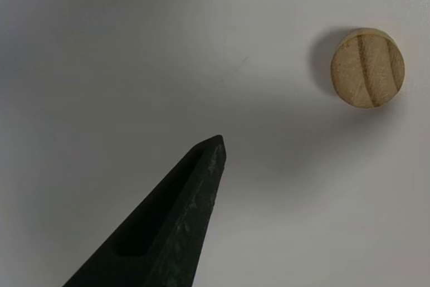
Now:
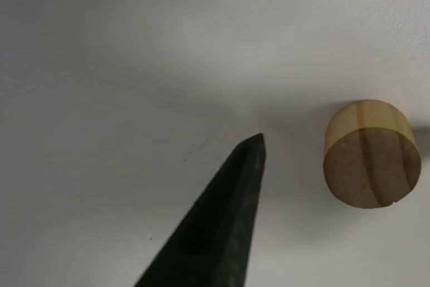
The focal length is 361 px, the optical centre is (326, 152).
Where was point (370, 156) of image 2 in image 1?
[365, 60]
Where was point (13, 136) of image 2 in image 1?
[97, 57]
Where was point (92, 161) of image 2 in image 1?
[152, 80]
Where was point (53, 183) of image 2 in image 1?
[119, 100]
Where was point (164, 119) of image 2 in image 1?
[211, 43]
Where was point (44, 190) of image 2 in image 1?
[111, 106]
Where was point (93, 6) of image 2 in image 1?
out of view
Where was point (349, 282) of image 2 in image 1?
[351, 203]
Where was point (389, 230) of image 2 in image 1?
[384, 150]
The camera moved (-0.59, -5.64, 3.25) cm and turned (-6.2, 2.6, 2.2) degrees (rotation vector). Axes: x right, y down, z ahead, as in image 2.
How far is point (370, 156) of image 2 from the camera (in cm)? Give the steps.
Match in image 1: (365, 60)
Lens distortion: small
Corrected for the turn = (365, 60) rotated by (6.2, -2.6, -2.2) degrees = (345, 16)
Shift in y = 16 - 156 = -140 px
Pixels from centre = 16 - 152 = -136 px
Depth = (focal length * move down - pixels from centre * move ahead) / shift = (361 * (-5.64) - (-136) * 3.25) / (-140) = (-2036.04 - (-442)) / (-140) = -1594.04 / (-140) = 11.4 cm
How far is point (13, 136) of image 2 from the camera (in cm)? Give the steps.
Match in image 1: (97, 57)
Lens distortion: small
Corrected for the turn = (97, 57) rotated by (6.2, -2.6, -2.2) degrees = (60, 20)
Shift in y = 20 - 136 = -116 px
Pixels from centre = 20 - 152 = -132 px
Depth = (focal length * move down - pixels from centre * move ahead) / shift = (361 * (-5.64) - (-132) * 3.25) / (-116) = (-2036.04 - (-429)) / (-116) = -1607.04 / (-116) = 13.9 cm
